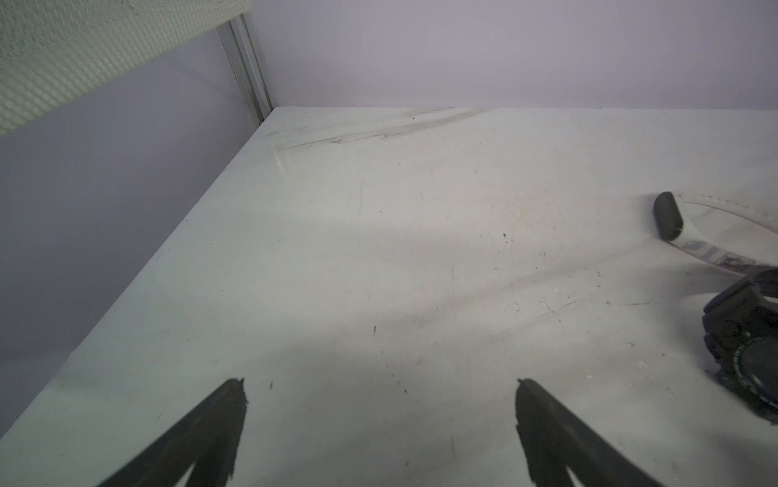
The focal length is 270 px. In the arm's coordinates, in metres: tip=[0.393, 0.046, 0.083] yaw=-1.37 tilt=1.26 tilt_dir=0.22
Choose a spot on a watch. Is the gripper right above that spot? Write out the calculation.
Watch: at (679, 232)
Where the gripper would land: (391, 440)
Error right in the picture ~ 0.217 m
Error up in the picture ~ 0.114 m
Picture right, in the arm's axes = (cos(yaw), sin(yaw)) = (cos(-1.37), sin(-1.37)) = (0.199, -0.980)
Picture up, in the arm's axes = (-sin(yaw), cos(yaw)) = (0.980, 0.199)
Move = error right * picture right + error up * picture up = 0.217 * (0.199, -0.980) + 0.114 * (0.980, 0.199) = (0.155, -0.190) m
Target = tip + move = (0.393, 0.046) + (0.155, -0.190) = (0.548, -0.144) m
Distance to move = sqrt(0.155**2 + (-0.190)**2) = 0.245 m
Lined up (within 0.02 m)? 0.245 >= 0.02, so no
